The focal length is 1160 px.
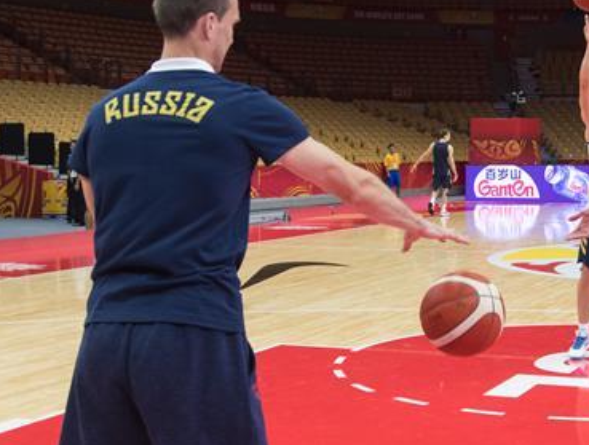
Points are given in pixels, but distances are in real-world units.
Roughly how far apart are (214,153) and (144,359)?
0.52 m

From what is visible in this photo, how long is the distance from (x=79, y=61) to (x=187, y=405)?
30.3m

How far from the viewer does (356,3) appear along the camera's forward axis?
1587 inches

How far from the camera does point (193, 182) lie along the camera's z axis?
280cm

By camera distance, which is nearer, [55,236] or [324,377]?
[324,377]

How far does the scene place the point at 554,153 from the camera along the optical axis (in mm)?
36414

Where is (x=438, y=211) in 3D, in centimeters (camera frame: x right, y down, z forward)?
(287, -22, 2309)

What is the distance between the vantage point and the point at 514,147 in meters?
30.2

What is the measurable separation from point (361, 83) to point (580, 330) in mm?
31645

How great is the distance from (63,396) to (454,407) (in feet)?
7.68

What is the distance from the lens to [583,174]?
25.3 m

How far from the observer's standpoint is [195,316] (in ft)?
9.11

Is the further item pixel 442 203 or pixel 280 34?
pixel 280 34

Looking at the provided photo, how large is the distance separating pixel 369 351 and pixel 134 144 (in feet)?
18.4

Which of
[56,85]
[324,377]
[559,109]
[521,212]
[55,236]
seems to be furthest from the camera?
[559,109]

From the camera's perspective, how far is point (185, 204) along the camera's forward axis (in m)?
2.80

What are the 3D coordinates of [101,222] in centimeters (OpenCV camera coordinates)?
(-49, 0, 292)

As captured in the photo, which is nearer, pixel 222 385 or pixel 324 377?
pixel 222 385

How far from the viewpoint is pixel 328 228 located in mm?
19933

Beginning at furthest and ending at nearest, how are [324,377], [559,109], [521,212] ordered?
[559,109]
[521,212]
[324,377]

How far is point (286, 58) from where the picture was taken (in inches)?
1524

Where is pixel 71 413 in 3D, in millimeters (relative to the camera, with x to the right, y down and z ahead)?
(-565, 485, 2932)

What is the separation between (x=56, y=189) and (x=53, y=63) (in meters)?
10.5
